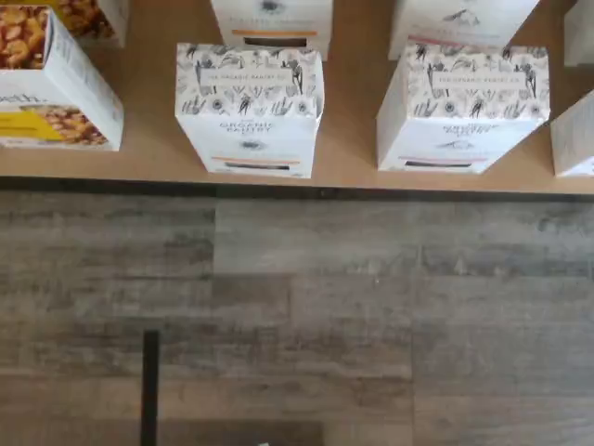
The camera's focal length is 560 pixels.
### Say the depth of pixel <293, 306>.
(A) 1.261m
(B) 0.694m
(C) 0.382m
(B)

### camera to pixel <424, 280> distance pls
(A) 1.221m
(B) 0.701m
(B)

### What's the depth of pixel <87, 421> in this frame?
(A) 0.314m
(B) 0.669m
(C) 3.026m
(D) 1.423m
(B)

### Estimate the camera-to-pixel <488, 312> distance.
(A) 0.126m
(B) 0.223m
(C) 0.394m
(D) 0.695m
(D)

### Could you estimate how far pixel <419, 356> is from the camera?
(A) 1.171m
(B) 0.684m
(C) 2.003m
(B)

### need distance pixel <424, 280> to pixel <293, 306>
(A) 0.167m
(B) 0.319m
(A)

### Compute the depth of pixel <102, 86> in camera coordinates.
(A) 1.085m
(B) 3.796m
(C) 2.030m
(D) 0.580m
(D)

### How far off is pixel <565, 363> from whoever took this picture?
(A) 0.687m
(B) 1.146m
(A)

